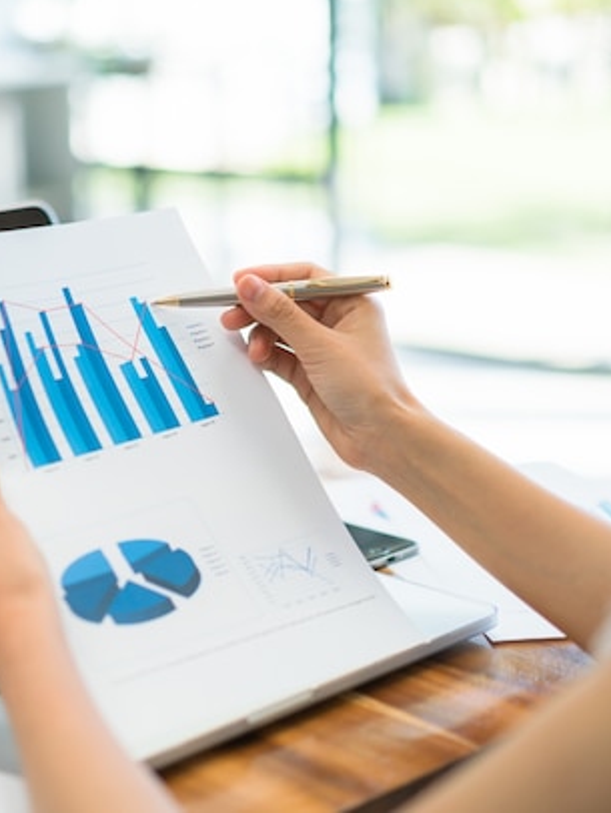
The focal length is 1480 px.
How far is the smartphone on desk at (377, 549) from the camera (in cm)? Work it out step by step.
Edge pixels: (346, 528), (419, 548)
Real span ≈ 5.7 cm
Span in pixels = √((419 - 346)² + (548 - 528)²) = 76 px
Depth = focal length · real span / span in pixels = 1480 · 5.7 / 76 = 111.0 cm
